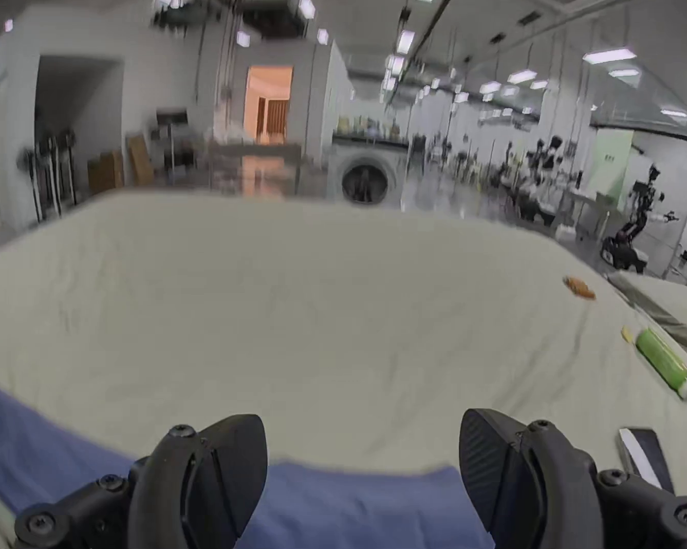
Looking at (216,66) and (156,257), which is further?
(216,66)

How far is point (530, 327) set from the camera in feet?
1.458

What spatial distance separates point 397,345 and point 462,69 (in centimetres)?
889.8

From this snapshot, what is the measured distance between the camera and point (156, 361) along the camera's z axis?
0.321m

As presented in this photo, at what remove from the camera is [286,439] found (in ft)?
0.847

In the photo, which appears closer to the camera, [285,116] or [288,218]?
[288,218]

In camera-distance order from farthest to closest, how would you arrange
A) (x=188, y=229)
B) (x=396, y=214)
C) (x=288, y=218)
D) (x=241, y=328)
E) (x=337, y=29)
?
(x=337, y=29)
(x=396, y=214)
(x=288, y=218)
(x=188, y=229)
(x=241, y=328)

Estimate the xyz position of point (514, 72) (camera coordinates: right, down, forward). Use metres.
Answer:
(4.643, -5.804, 5.969)

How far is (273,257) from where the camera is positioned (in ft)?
1.991

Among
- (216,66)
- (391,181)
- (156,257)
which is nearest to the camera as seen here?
(156,257)

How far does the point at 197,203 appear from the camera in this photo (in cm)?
95.4

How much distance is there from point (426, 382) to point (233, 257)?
457mm

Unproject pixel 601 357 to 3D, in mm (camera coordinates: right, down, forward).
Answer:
(455, 144, 366)

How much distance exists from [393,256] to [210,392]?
49.2 cm

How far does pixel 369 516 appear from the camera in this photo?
0.191 meters

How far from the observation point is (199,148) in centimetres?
571.2

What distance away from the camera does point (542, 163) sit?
13.130ft

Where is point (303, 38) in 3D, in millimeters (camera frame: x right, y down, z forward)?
(-1060, -5519, 5387)

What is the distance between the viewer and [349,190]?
2.241 metres

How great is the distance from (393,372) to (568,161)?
770.8cm

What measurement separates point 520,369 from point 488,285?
26.3 centimetres

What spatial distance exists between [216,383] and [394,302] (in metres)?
0.311

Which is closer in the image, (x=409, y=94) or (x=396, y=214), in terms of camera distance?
(x=396, y=214)
